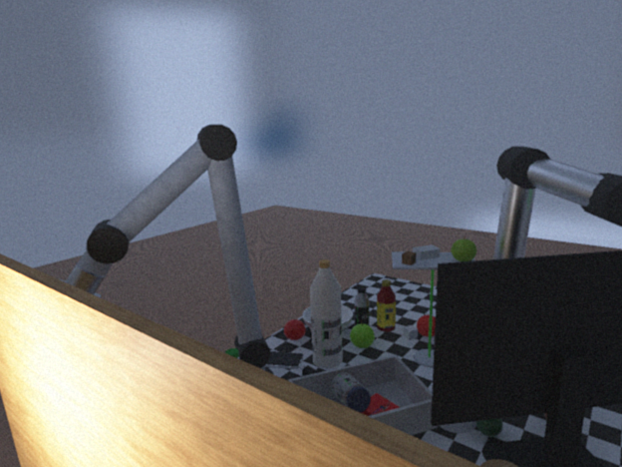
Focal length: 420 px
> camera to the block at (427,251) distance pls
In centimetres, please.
approximately 113 centimeters
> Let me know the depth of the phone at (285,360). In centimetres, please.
approximately 124 centimeters
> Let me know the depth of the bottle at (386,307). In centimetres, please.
approximately 136 centimeters
